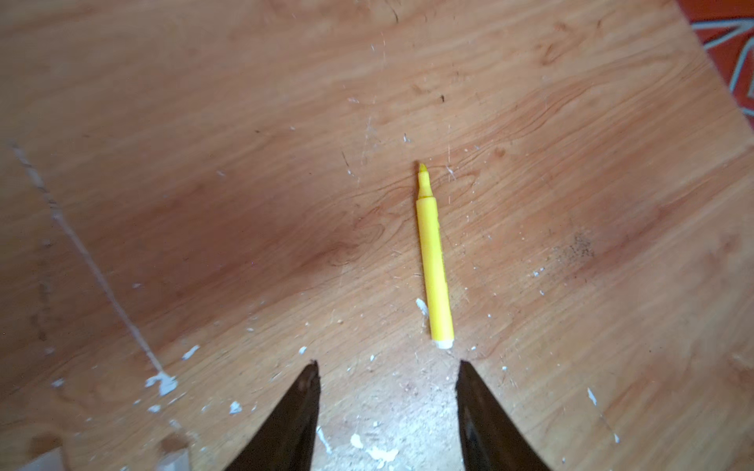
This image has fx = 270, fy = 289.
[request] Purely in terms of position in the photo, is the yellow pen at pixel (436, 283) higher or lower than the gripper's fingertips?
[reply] In the photo, the yellow pen at pixel (436, 283) appears higher than the gripper's fingertips.
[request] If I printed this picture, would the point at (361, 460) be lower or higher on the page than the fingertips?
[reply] In the picture, the point at (361, 460) appears lower than the fingertips.
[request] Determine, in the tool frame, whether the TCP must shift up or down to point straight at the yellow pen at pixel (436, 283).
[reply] The gripper should go down.
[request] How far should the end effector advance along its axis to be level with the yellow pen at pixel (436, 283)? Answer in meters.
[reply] Around 0.086 m forward.
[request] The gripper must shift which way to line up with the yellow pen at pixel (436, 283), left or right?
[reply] Right.
